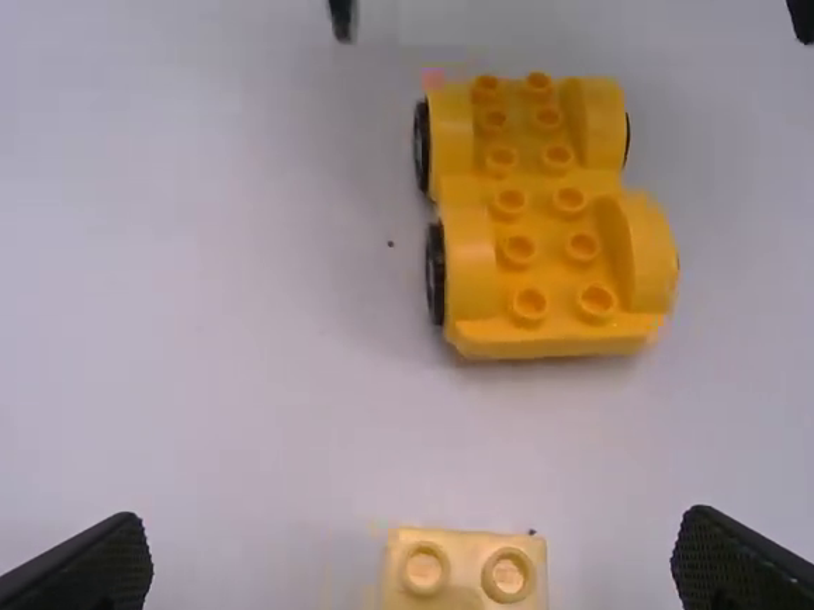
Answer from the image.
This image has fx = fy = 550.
**Question:** how far r the fingers from the yellow block @ (466, 607)
**Answer:** 1.9 cm.

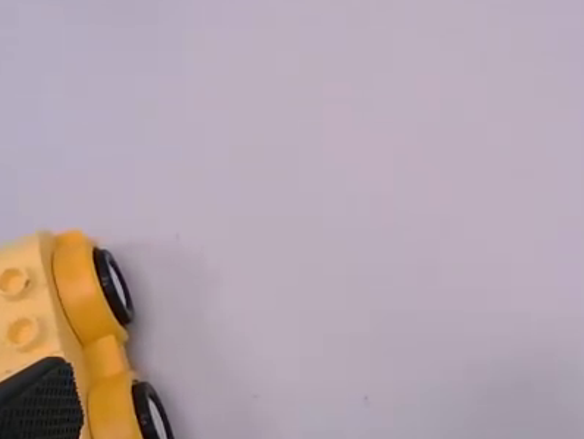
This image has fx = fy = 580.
**Question:** how far r the fingers from the paler yellow block @ (47, 294)
**Answer:** 11.0 cm.

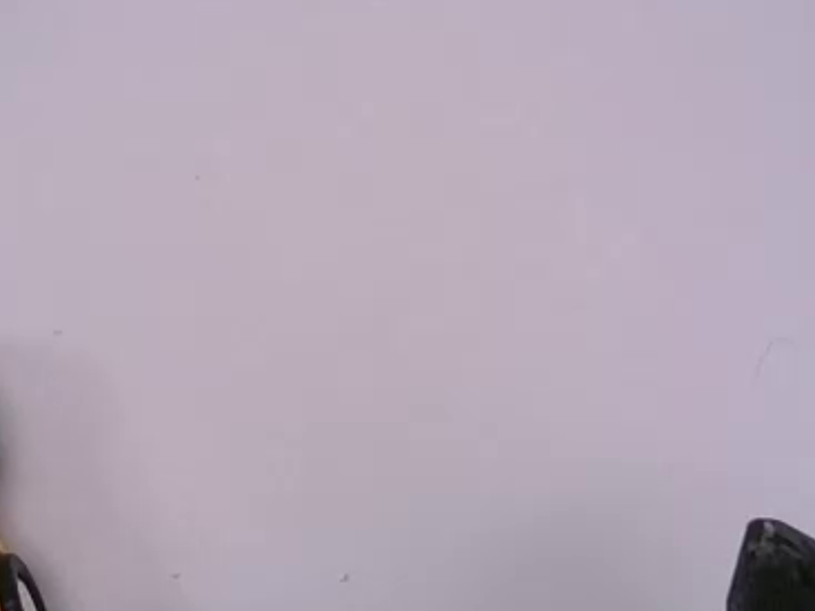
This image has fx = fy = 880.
**Question:** how far r the fingers from the black wheel @ (18, 594)
**Answer:** 9.3 cm.

